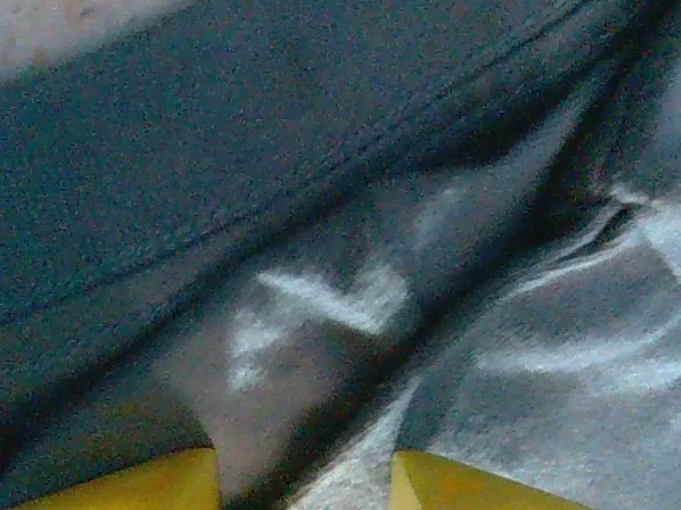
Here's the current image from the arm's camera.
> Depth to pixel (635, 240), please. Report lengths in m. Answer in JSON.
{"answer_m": 0.095}
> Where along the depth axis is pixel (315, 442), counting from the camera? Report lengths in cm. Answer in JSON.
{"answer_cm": 9.2}
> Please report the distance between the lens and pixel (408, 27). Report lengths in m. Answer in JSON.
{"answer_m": 0.076}
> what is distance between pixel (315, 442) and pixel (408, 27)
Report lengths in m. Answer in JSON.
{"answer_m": 0.059}
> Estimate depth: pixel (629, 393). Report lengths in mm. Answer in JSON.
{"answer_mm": 109}
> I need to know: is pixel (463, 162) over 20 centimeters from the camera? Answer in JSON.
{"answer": false}
